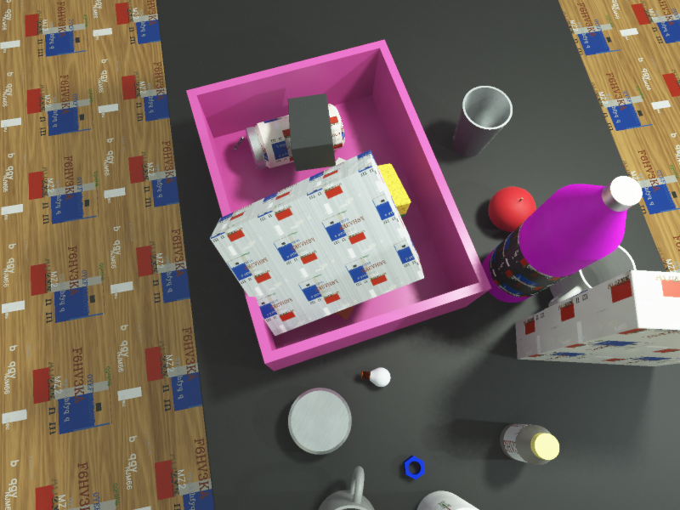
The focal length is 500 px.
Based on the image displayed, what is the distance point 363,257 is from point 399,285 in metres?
0.059

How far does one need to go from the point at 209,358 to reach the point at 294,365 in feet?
0.401

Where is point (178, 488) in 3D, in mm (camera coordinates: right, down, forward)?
(-402, 583, 1256)

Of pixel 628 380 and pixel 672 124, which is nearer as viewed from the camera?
pixel 628 380

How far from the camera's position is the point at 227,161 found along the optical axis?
0.810m

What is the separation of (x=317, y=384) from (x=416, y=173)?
0.342m

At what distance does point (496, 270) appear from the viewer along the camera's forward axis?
2.321 ft

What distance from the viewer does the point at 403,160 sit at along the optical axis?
2.618 feet

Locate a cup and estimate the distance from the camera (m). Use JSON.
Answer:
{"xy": [485, 114], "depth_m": 0.799}

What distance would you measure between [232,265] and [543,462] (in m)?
0.456

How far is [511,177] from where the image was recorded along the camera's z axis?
2.702 ft

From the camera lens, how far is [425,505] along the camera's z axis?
2.109 ft

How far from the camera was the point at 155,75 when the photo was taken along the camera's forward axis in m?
1.606

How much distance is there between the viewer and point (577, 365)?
73.7cm

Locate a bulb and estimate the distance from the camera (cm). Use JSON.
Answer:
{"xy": [377, 376], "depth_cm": 69.7}

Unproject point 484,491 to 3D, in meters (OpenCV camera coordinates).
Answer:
(0.197, 0.321, 0.682)

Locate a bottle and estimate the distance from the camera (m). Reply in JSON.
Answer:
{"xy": [561, 238], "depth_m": 0.537}

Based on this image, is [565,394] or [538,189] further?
[538,189]

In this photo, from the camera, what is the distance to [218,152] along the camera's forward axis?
0.815 metres

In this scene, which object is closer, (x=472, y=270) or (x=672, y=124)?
(x=472, y=270)
